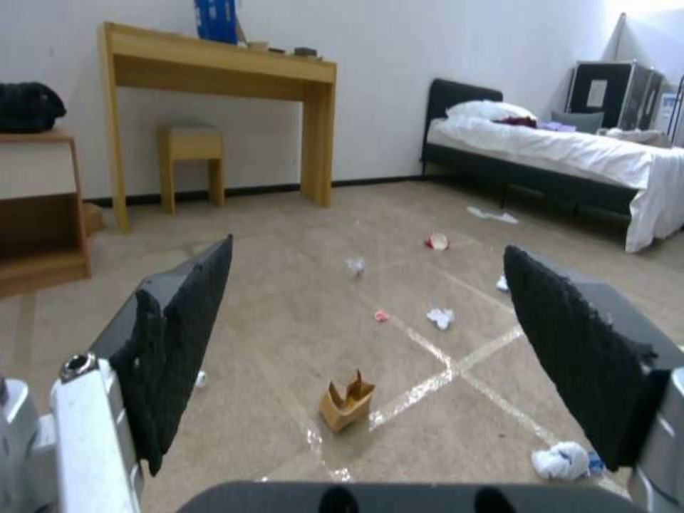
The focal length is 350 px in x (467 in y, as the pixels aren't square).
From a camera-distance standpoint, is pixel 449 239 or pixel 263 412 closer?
pixel 263 412

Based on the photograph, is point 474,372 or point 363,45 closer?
point 474,372

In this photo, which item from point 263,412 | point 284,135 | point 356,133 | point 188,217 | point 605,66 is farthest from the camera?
point 605,66

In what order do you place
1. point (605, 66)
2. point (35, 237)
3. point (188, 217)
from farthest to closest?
point (605, 66), point (188, 217), point (35, 237)

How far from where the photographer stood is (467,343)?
127.8 cm

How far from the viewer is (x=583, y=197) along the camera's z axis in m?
2.596

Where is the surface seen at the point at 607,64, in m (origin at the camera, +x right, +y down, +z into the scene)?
(3.841, -2.035, 4.970)

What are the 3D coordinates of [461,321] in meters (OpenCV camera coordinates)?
(0.489, 0.210, 1.410)

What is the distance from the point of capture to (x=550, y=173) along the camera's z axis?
2765mm

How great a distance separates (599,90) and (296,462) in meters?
6.191

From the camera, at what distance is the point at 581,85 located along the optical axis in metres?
5.246

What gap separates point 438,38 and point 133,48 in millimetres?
2835

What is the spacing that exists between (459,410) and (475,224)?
1.805m

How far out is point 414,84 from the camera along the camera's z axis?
346.8 cm

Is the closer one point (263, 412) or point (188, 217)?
point (263, 412)

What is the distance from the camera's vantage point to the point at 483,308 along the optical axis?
1.519 metres

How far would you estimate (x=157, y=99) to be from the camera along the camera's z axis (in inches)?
86.07

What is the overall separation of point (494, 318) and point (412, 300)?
34.6 centimetres

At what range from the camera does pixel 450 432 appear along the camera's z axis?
92.5 cm

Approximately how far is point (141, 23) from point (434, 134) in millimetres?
2672

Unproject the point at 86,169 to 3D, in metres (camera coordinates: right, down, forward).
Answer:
(-1.496, -0.368, 2.022)

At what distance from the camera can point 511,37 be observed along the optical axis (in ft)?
13.858

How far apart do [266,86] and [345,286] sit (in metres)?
1.441
